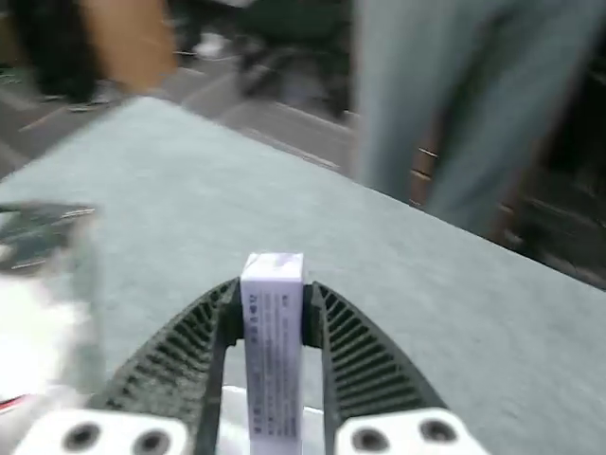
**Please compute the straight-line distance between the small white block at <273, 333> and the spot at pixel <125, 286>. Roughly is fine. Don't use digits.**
Three hundred eighty millimetres.

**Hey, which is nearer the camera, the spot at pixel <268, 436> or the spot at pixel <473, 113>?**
The spot at pixel <268, 436>.

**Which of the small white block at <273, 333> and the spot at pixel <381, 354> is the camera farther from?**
The small white block at <273, 333>.

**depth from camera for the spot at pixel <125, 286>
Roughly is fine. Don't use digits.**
Four hundred sixty-one millimetres.

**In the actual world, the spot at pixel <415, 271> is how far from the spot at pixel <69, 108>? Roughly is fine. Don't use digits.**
One thousand eight hundred seventy-one millimetres.

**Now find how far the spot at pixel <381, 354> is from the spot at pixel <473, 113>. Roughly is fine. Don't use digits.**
Seven hundred thirty-two millimetres.

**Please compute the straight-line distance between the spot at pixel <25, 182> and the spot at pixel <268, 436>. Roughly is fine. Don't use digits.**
Five hundred eighty-eight millimetres.

